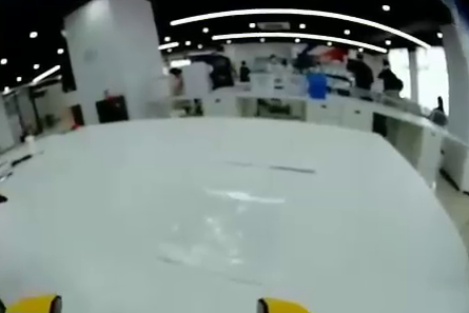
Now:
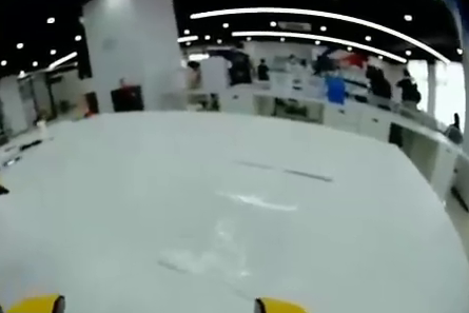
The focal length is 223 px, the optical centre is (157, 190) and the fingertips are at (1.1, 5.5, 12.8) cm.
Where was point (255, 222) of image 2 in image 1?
[244, 216]
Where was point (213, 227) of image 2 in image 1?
[203, 223]
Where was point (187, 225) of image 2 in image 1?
[178, 223]
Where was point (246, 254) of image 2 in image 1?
[237, 246]
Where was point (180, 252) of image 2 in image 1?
[174, 248]
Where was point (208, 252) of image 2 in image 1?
[200, 246]
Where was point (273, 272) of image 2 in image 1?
[264, 260]
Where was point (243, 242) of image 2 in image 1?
[234, 235]
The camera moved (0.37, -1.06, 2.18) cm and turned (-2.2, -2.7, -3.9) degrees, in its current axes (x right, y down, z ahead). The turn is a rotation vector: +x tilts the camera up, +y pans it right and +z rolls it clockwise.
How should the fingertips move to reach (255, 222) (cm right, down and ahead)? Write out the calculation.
In image 1: (244, 216)
Lens distortion: small
Corrected for the turn = (244, 216) rotated by (2.2, 2.7, 3.9) degrees = (254, 214)
Disparity in y = 214 - 222 = -8 px, too small to triangulate
Depth ≈ 33.9 cm
Right of the camera ≈ 16.2 cm
Down from the camera ≈ 5.3 cm
From the fingertips = (right, down, depth) - fingertips = (16.2, 5.3, 33.9) - (1.1, 5.5, 12.8) = (15.1, -0.2, 21.1) cm
Between the fingers? no
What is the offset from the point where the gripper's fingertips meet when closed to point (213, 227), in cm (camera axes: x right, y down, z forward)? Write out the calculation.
In image 1: (203, 223)
Lens distortion: small
Corrected for the turn = (203, 223) rotated by (2.2, 2.7, 3.9) degrees = (212, 218)
Disparity in y = 218 - 227 = -9 px, too small to triangulate
Depth ≈ 34.7 cm
Right of the camera ≈ 9.0 cm
Down from the camera ≈ 5.8 cm
From the fingertips = (right, down, depth) - fingertips = (9.0, 5.8, 34.7) - (1.1, 5.5, 12.8) = (7.9, 0.3, 21.9) cm
Between the fingers? no
